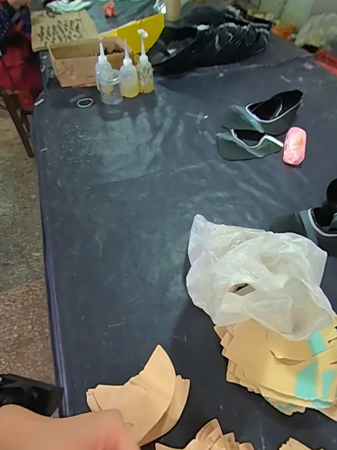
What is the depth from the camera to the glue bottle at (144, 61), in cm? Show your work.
Edges: (139, 29), (148, 93)
Actual span parallel to the image plane ≈ 23.4 cm
Span in the image = √((148 − 139)² + (93 − 29)²) = 65 px
Focal length ≈ 270 px
Depth = focal length × actual span ÷ span in the image = 270 × 23.4 ÷ 65 = 97.2 cm
